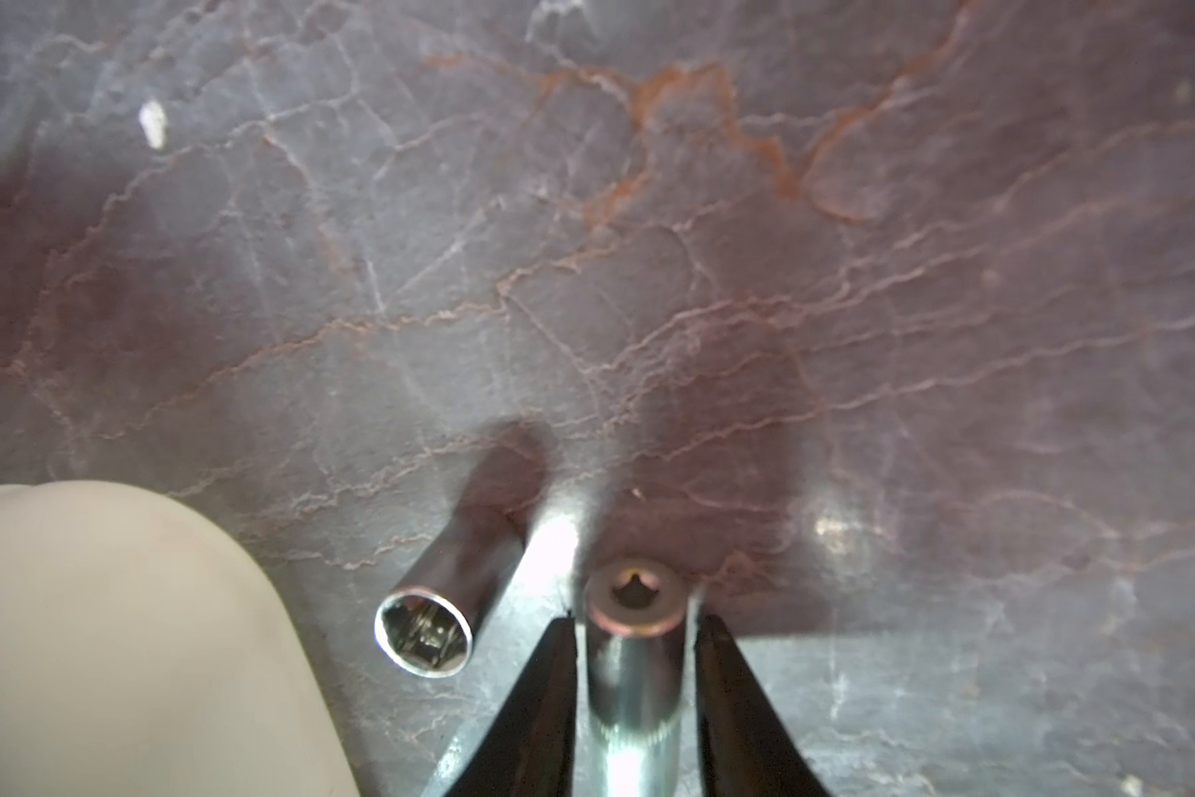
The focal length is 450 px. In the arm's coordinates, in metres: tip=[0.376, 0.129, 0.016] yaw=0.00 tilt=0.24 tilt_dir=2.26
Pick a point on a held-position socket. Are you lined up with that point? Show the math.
Held-position socket: pixel (634, 691)
Where the gripper would land: (632, 648)
Offset right in the picture ≈ 0.003 m
Offset up in the picture ≈ 0.003 m
Picture right, in the arm's axes = (cos(yaw), sin(yaw)) = (cos(0.00), sin(0.00)) = (1.000, 0.000)
Picture up, in the arm's axes = (-sin(yaw), cos(yaw)) = (0.000, 1.000)
Move = offset right × picture right + offset up × picture up = 0.003 × (1.000, 0.000) + 0.003 × (0.000, 1.000) = (0.003, 0.003) m
New position = tip + move = (0.376, 0.129) + (0.003, 0.003) = (0.379, 0.132) m
Distance to move = √(0.003² + 0.003²) = 0.004 m
Lined up (within 0.02 m)? 0.004 < 0.02, so yes
